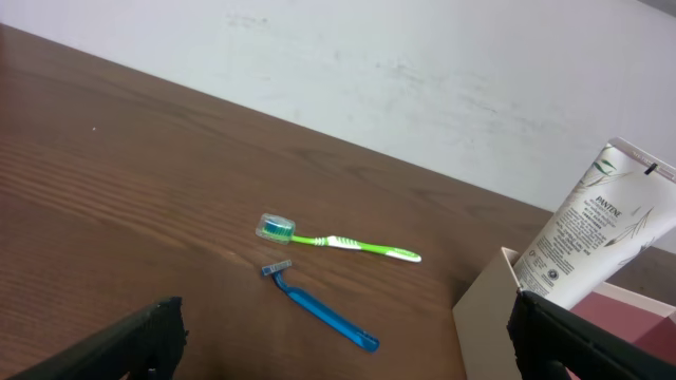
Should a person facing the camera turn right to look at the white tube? No.
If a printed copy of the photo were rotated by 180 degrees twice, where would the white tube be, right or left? Right.
